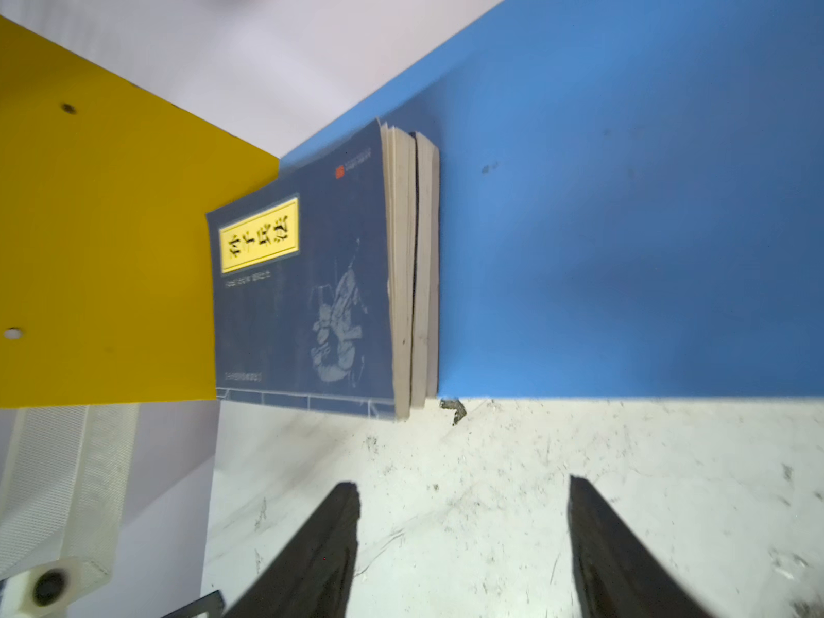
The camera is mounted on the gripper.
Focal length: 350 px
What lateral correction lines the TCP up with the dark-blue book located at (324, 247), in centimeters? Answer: 6.9cm left
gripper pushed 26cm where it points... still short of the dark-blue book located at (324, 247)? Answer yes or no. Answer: no
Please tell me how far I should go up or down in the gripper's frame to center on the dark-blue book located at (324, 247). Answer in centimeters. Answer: 2.7cm up
